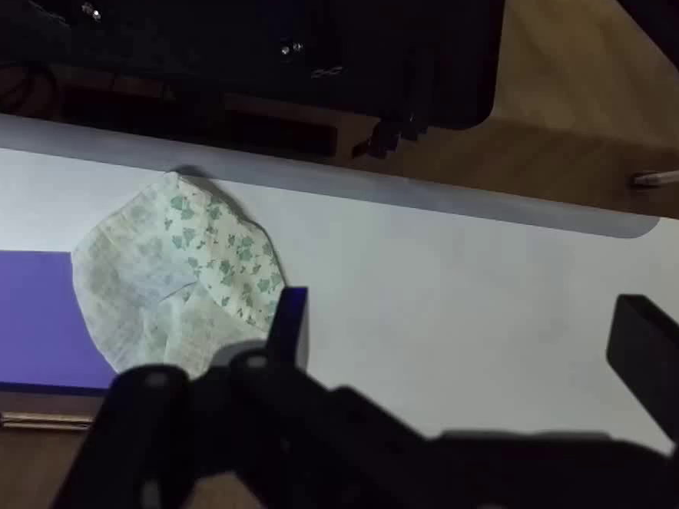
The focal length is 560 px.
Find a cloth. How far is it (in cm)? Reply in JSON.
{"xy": [170, 275], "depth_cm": 58.4}
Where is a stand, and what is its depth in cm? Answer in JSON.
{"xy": [9, 461], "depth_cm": 49.3}
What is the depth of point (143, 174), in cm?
58.4
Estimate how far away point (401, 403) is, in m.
0.663
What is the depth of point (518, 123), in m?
1.426
